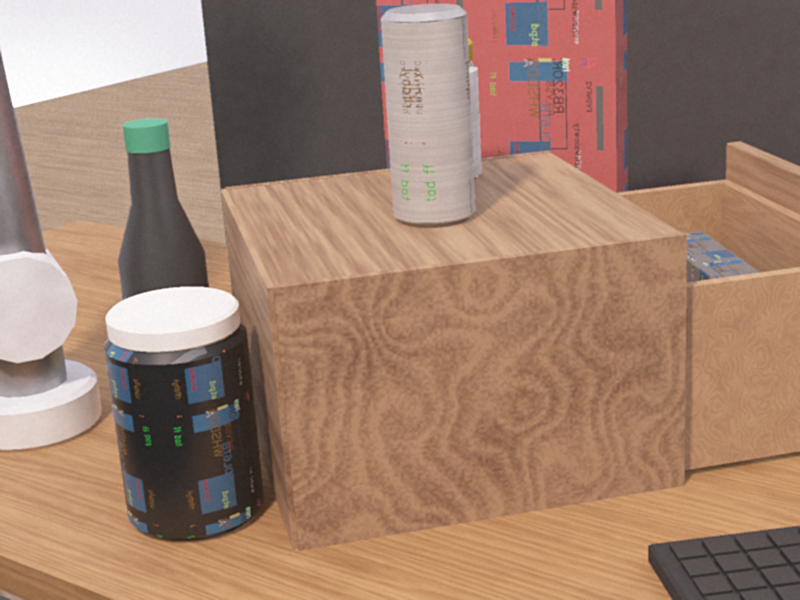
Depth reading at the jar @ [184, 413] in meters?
Estimated at 0.796 metres.

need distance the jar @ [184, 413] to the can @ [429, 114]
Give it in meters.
0.234 metres or so.

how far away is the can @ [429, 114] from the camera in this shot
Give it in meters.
The camera is 0.825 metres from the can @ [429, 114].

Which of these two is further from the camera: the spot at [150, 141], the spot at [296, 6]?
Farther: the spot at [296, 6]

